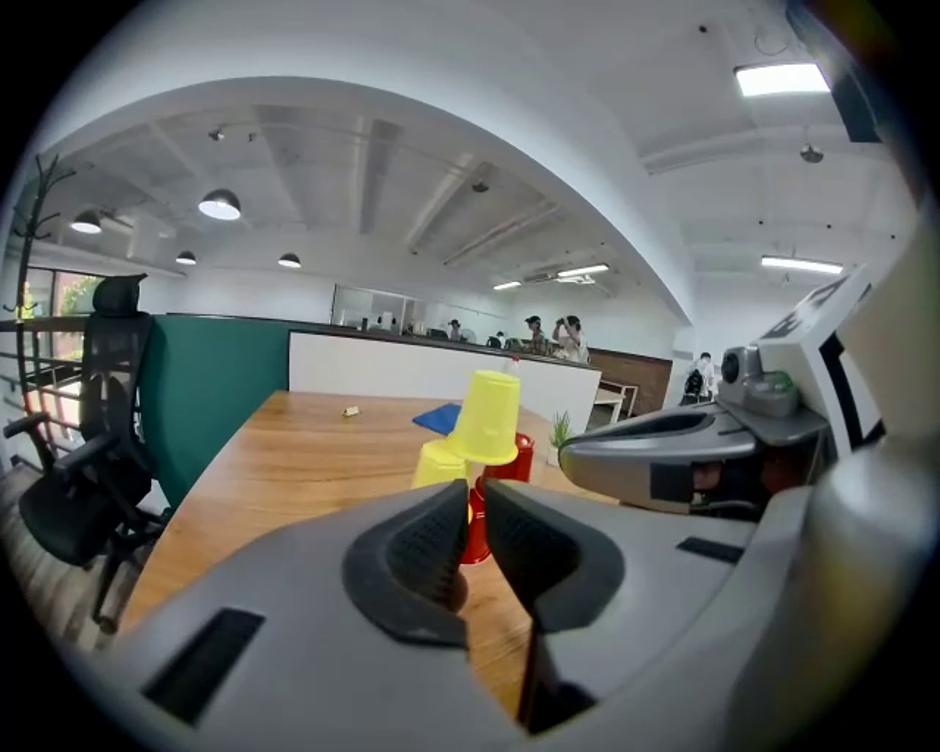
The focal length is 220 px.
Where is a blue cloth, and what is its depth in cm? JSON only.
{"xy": [442, 419], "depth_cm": 66.7}
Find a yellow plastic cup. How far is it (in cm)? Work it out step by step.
Position in the image: (485, 432)
Opposite edges: (478, 461), (502, 373)
Span in pixels = √((502 - 478)² + (461 - 373)²) = 91 px
Physical span ≈ 8.2 cm
Depth = focal length × physical span / span in pixels = 220 × 8.2 / 91 = 19.8 cm
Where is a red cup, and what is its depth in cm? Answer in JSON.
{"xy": [478, 552], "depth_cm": 22.6}
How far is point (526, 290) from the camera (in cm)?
539.9
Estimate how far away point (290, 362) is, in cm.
61.2
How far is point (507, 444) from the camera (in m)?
0.198
